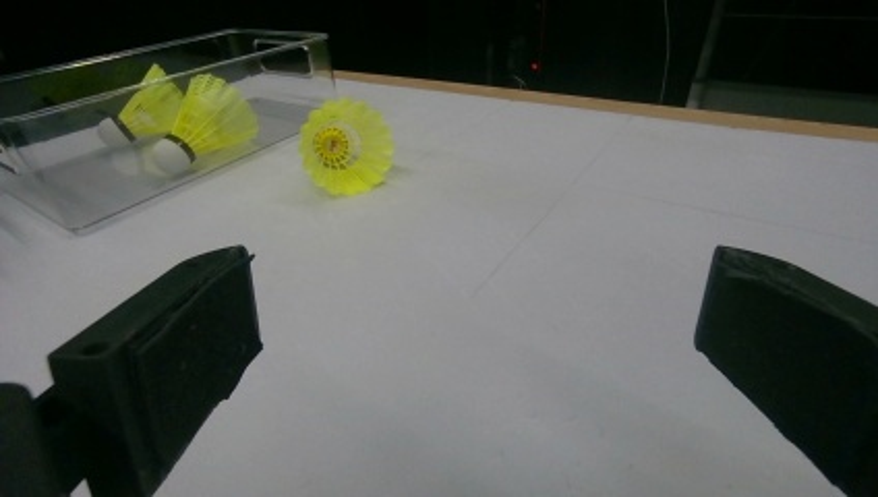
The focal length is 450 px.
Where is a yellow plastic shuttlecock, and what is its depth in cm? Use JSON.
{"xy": [346, 137], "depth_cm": 31.4}
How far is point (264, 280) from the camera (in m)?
0.239
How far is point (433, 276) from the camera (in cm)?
23.4
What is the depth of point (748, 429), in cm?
15.5
